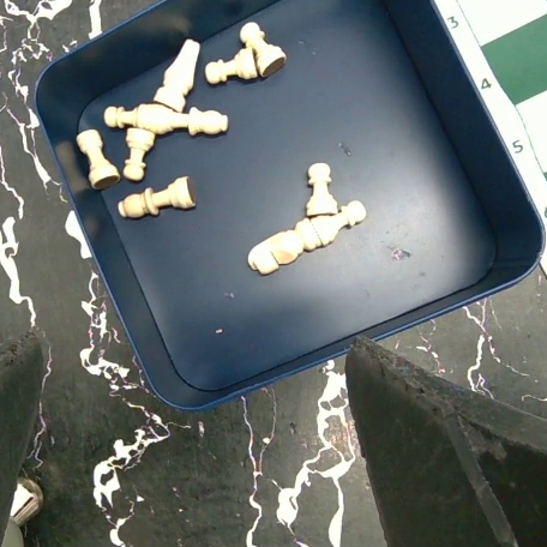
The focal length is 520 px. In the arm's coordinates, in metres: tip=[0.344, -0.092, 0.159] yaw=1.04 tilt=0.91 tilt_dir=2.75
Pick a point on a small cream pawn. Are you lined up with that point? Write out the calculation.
Small cream pawn: at (144, 203)
Spot straight below the gripper: (240, 323)
Offset right in the picture ≈ -0.052 m
Offset up in the picture ≈ 0.066 m
Picture right, in the arm's axes = (cos(yaw), sin(yaw)) = (cos(1.04), sin(1.04)) = (0.506, 0.862)
Picture up, in the arm's axes = (-sin(yaw), cos(yaw)) = (-0.862, 0.506)
Move = offset right × picture right + offset up × picture up = -0.052 × (0.506, 0.862) + 0.066 × (-0.862, 0.506) = (-0.083, -0.011) m
New position = tip + move = (0.344, -0.092) + (-0.083, -0.011) = (0.261, -0.103) m
Length of the move = √((-0.083)² + (-0.011)²) = 0.084 m
Lined up (within 0.02 m)? 0.084 ≥ 0.02, so no
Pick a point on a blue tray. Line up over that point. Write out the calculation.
Blue tray: at (367, 107)
Spot straight below the gripper: (240, 323)
Offset right in the picture ≈ 0.069 m
Offset up in the picture ≈ 0.116 m
Picture right, in the arm's axes = (cos(yaw), sin(yaw)) = (cos(1.04), sin(1.04)) = (0.506, 0.862)
Picture up, in the arm's axes = (-sin(yaw), cos(yaw)) = (-0.862, 0.506)
Move = offset right × picture right + offset up × picture up = 0.069 × (0.506, 0.862) + 0.116 × (-0.862, 0.506) = (-0.065, 0.118) m
New position = tip + move = (0.344, -0.092) + (-0.065, 0.118) = (0.279, 0.026) m
Length of the move = √((-0.065)² + 0.118²) = 0.135 m
Lined up before the move (within 0.02 m)? 0.135 ≥ 0.02, so no
